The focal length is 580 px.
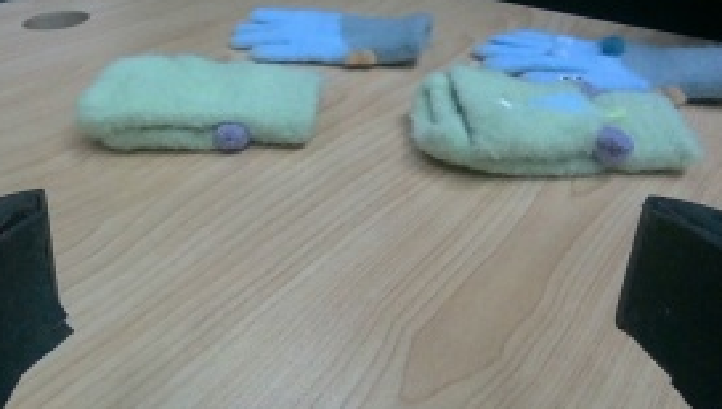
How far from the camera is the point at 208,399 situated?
0.152 meters

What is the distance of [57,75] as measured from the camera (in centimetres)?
32.7

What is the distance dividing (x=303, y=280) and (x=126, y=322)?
2.31 inches

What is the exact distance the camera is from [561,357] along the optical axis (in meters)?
0.175

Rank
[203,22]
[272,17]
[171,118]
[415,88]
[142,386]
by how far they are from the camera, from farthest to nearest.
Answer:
[203,22], [272,17], [415,88], [171,118], [142,386]

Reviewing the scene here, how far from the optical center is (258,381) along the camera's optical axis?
15.8cm

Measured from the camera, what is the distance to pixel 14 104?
0.293 m

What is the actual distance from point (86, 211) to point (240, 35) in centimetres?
19.8

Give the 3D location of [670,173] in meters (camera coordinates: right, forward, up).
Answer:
(0.131, 0.266, 0.013)

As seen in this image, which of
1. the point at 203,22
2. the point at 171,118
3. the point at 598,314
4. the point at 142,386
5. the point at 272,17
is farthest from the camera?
the point at 203,22

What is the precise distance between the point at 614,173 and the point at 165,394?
0.676 ft

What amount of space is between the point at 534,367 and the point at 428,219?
0.239ft

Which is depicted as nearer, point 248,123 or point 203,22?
point 248,123

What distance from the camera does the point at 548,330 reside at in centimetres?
18.3

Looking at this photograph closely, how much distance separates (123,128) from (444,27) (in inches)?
10.00

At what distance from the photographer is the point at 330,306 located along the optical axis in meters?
0.184

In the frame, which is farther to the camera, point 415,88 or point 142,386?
point 415,88

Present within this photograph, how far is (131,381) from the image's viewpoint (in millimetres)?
154

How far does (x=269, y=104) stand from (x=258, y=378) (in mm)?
143

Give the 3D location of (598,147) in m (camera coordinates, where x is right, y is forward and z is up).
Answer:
(0.098, 0.255, 0.024)

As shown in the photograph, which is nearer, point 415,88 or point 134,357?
point 134,357

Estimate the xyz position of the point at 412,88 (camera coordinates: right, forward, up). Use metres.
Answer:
(0.028, 0.329, 0.065)

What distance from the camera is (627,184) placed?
25.5 centimetres
